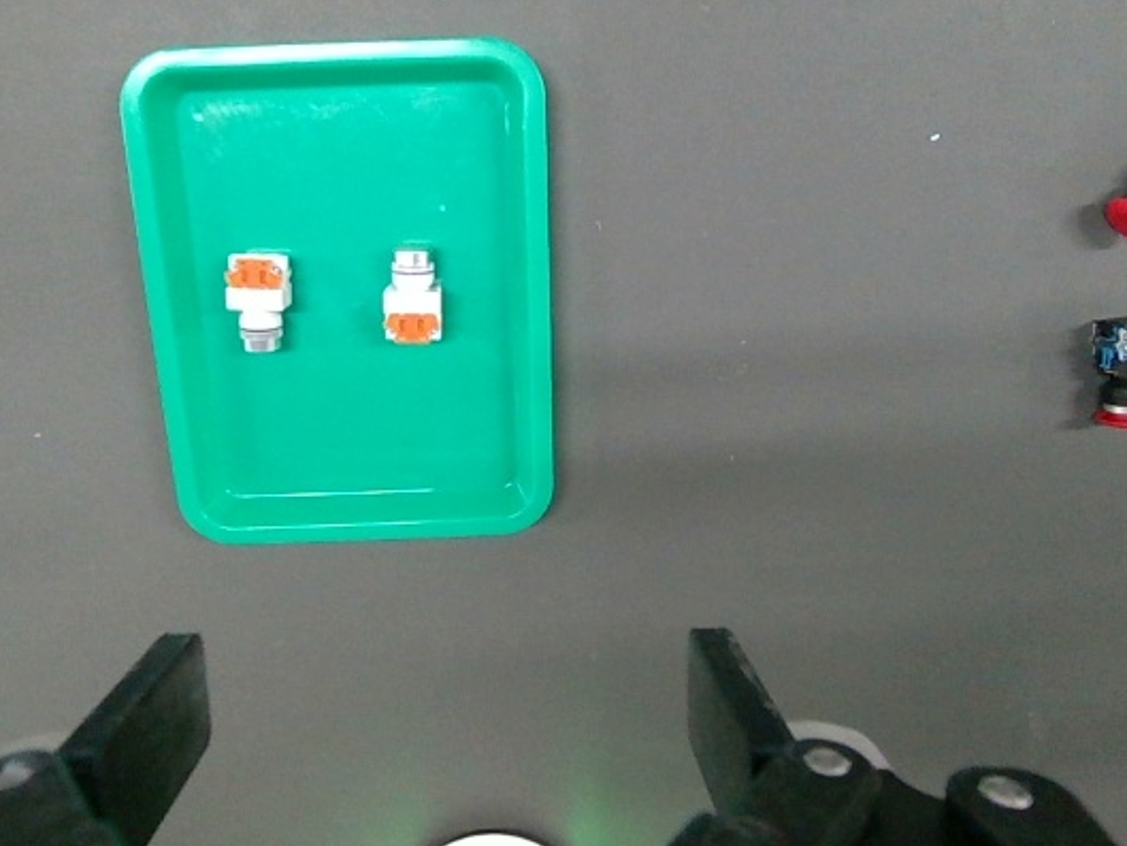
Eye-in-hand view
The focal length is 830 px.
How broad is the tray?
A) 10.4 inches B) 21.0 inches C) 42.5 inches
A) 10.4 inches

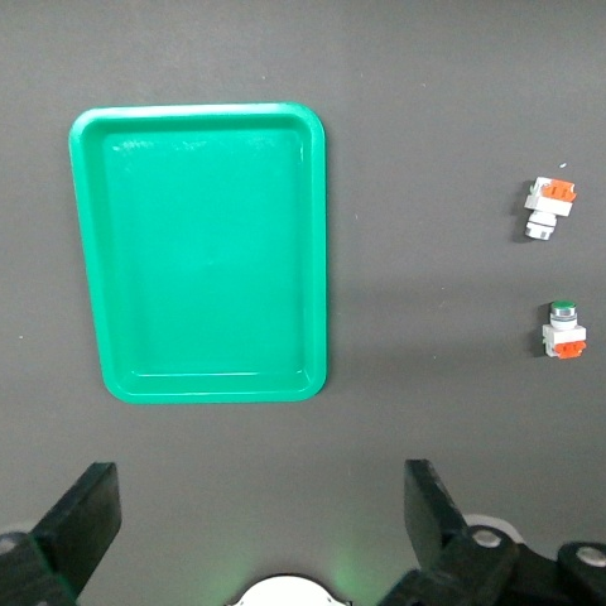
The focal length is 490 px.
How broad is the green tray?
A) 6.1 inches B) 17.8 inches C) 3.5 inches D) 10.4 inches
D) 10.4 inches

